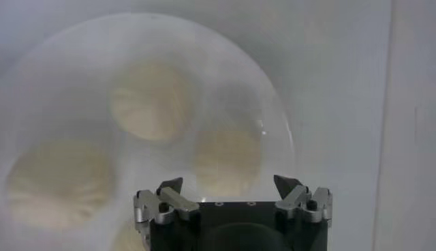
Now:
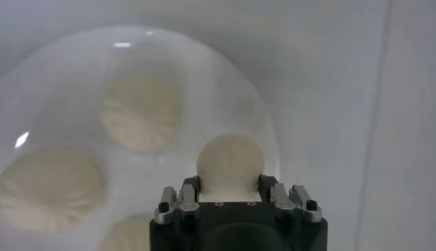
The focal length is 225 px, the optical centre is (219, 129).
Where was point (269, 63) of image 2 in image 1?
[280, 50]
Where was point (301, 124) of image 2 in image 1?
[315, 112]
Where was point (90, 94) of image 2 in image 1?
[99, 84]
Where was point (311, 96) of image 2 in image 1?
[324, 83]
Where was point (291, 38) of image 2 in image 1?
[302, 23]
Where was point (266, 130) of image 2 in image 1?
[280, 118]
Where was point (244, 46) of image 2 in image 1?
[254, 32]
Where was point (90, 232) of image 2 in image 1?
[102, 227]
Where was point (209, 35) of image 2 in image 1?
[218, 21]
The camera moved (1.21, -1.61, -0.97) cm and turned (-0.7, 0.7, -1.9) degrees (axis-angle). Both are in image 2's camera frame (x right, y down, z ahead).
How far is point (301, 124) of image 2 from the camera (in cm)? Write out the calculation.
In image 1: (315, 112)
Lens distortion: small
Without the rotation = (315, 112) rotated by (0.7, -0.7, 1.9) degrees = (312, 112)
Shift in y = 112 - 124 = -12 px
Pixels from centre = 112 - 129 = -17 px
Depth = (focal length · move down - pixels from centre · move ahead) / shift = (225 · (-1.61) - (-17) · (-0.97)) / (-12) = (-362.25 - 16.49) / (-12) = -378.74 / (-12) = 31.6 cm
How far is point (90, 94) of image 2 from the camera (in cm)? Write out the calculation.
In image 1: (99, 84)
Lens distortion: small
Without the rotation = (99, 84) rotated by (0.7, -0.7, 1.9) degrees = (97, 77)
Shift in y = 77 - 94 = -17 px
Pixels from centre = 77 - 129 = -52 px
Depth = (focal length · move down - pixels from centre · move ahead) / shift = (225 · (-1.61) - (-52) · (-0.97)) / (-17) = (-362.25 - 50.44) / (-17) = -412.69 / (-17) = 24.3 cm
